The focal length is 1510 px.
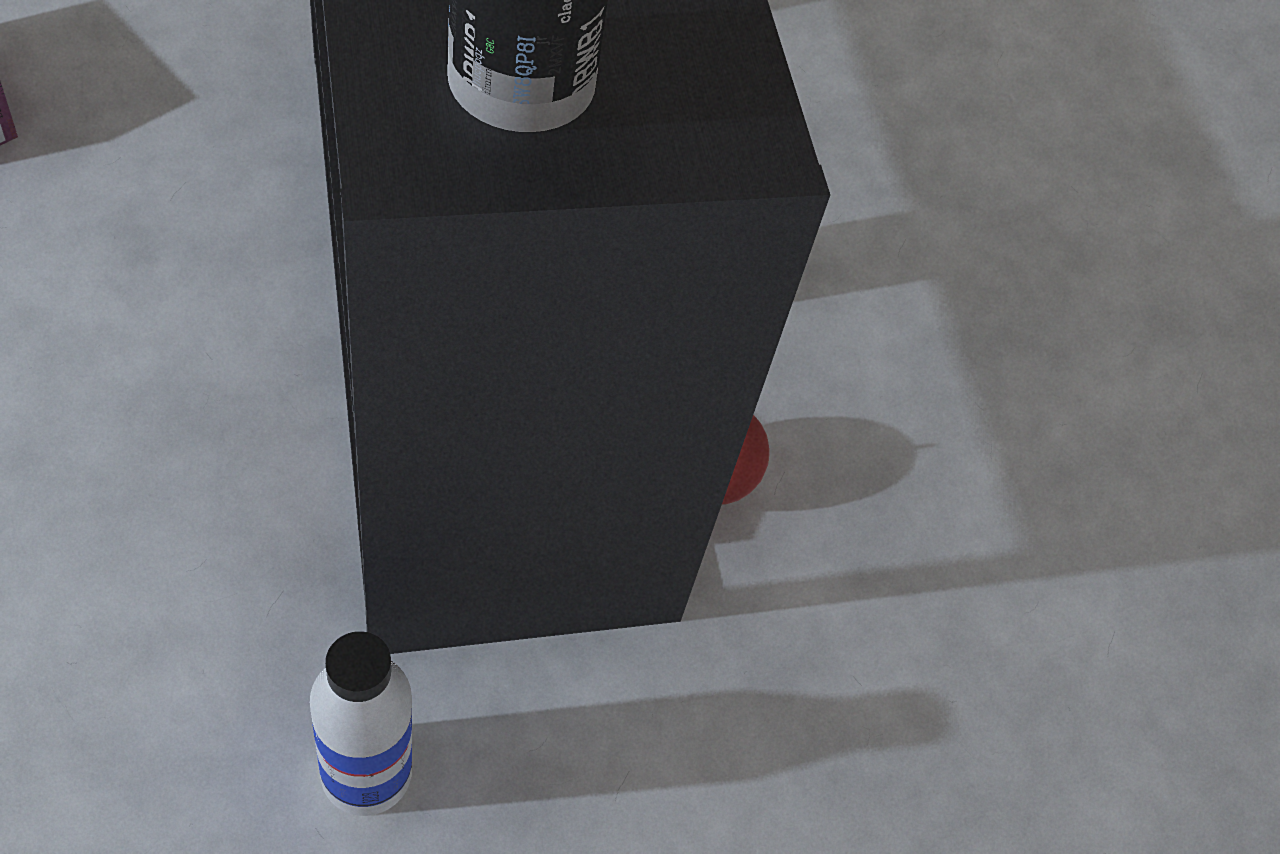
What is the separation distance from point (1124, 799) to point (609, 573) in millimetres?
330

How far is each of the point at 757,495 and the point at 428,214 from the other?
1.471 feet

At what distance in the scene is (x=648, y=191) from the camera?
1.853 ft

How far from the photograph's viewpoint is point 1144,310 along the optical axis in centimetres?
107.4

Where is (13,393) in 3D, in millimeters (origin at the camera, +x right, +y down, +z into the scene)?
(-383, -20, 922)

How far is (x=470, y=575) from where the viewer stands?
796mm

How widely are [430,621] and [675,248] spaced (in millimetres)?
331

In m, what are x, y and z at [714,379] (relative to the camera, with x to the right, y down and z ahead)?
(0.033, -0.021, 0.673)

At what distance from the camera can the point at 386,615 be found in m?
0.819

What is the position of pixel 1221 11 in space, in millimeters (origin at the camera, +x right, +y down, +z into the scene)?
(486, -348, 1262)

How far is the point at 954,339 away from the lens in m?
1.038

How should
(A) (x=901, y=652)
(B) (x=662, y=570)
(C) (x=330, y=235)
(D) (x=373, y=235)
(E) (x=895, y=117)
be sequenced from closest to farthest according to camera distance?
(D) (x=373, y=235), (B) (x=662, y=570), (A) (x=901, y=652), (C) (x=330, y=235), (E) (x=895, y=117)

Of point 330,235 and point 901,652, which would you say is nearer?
point 901,652

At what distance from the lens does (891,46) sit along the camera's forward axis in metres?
1.187

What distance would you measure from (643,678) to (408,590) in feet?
0.517

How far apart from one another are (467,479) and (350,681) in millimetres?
107

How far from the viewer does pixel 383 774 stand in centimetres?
76.5

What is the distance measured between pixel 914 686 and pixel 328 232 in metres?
0.486

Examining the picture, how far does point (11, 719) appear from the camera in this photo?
0.815m

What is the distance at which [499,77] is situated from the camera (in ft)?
1.809

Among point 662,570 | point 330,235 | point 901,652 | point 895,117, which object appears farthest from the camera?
point 895,117

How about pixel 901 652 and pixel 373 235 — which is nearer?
pixel 373 235
